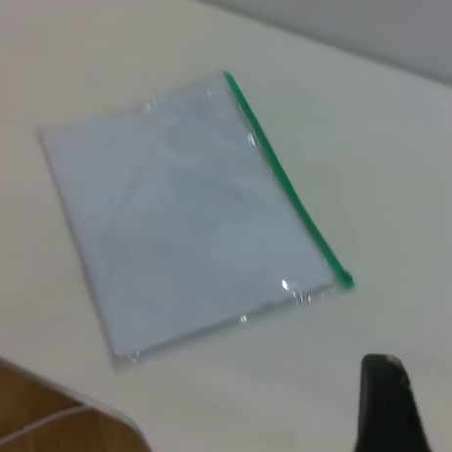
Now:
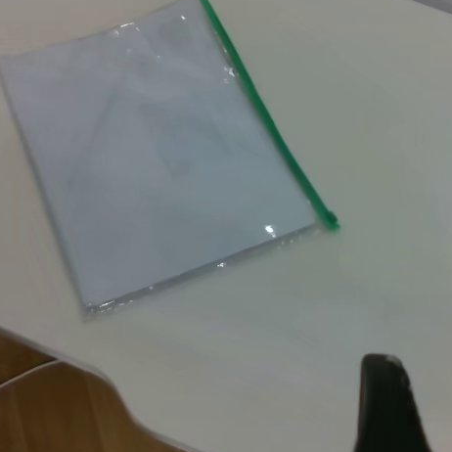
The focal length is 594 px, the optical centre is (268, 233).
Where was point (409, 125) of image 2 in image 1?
[419, 190]
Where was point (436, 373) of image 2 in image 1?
[448, 426]
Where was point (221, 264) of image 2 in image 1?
[242, 318]
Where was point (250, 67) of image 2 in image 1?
[271, 136]
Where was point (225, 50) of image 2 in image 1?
[248, 121]
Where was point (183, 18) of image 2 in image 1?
[209, 93]
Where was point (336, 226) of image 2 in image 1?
[351, 285]
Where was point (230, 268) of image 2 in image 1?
[252, 323]
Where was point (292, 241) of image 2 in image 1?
[310, 298]
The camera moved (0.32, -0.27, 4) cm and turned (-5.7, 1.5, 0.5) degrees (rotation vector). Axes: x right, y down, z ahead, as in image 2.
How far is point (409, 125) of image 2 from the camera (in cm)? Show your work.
Same point in image 1: (419, 190)
Lens distortion: small
Without the rotation = (419, 190) rotated by (5.7, -1.5, -0.5) degrees = (404, 129)
Shift in x = 404 - 409 = -5 px, too small to triangulate
Estimated depth ~ 63.5 cm
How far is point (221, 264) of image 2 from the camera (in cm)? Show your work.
Same point in image 1: (242, 318)
Lens distortion: small
Without the rotation = (242, 318) rotated by (5.7, -1.5, -0.5) degrees = (227, 259)
Shift in x = 227 - 221 = 6 px, too small to triangulate
Estimated depth ~ 52.8 cm
